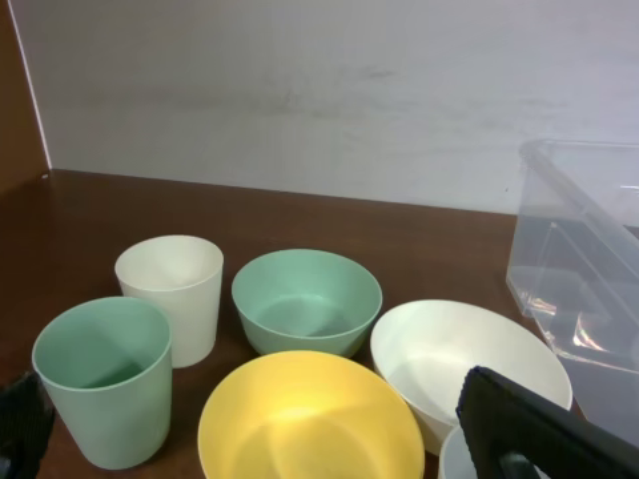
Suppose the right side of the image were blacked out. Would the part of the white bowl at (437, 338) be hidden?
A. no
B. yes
B
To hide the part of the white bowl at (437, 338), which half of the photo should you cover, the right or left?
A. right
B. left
A
